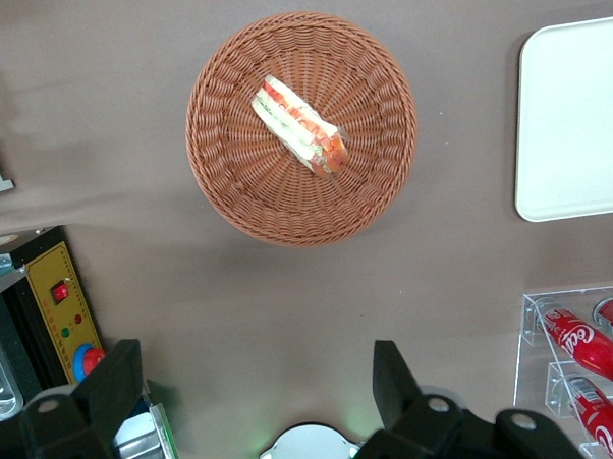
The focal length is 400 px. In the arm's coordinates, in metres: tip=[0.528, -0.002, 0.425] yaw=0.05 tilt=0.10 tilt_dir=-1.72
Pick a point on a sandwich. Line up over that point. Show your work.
Sandwich: at (297, 123)
Where the gripper would land: (285, 179)
Offset right in the image ~ 0.019 m
Offset up in the image ~ 0.081 m
Image right, in the arm's axes = (cos(yaw), sin(yaw)) = (cos(0.05), sin(0.05)) = (0.999, 0.050)
Image up, in the arm's axes = (-sin(yaw), cos(yaw)) = (-0.050, 0.999)
Move = offset right * image right + offset up * image up = 0.019 * (0.999, 0.050) + 0.081 * (-0.050, 0.999) = (0.015, 0.082) m
Goal = tip + move = (0.528, -0.002) + (0.015, 0.082) = (0.543, 0.080) m
Distance to move = sqrt(0.015**2 + 0.082**2) = 0.083 m
Lined up before moving (within 0.02 m)? 0.083 >= 0.02, so no
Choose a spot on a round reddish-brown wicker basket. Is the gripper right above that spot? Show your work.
Round reddish-brown wicker basket: at (226, 174)
Where the gripper would land: (285, 179)
Offset right in the image ~ -0.081 m
Offset up in the image ~ 0.011 m
Image right, in the arm's axes = (cos(yaw), sin(yaw)) = (cos(0.05), sin(0.05)) = (0.999, 0.050)
Image up, in the arm's axes = (-sin(yaw), cos(yaw)) = (-0.050, 0.999)
Move = offset right * image right + offset up * image up = -0.081 * (0.999, 0.050) + 0.011 * (-0.050, 0.999) = (-0.081, 0.007) m
Goal = tip + move = (0.528, -0.002) + (-0.081, 0.007) = (0.447, 0.005) m
Distance to move = sqrt((-0.081)**2 + 0.007**2) = 0.081 m
Lined up (within 0.02 m)? 0.081 >= 0.02, so no
